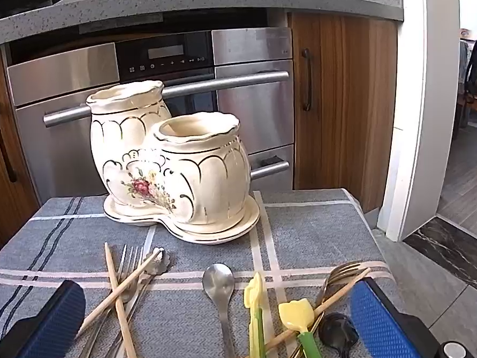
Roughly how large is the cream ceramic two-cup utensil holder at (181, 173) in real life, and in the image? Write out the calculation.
Physical size ≈ 15.8 cm
Opposite edges: (155, 80), (187, 239)
Size in the image = √((187 − 155)² + (239 − 80)²) = 162 px
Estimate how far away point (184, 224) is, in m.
0.312
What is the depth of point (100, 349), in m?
0.220
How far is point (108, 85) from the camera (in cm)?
54.6
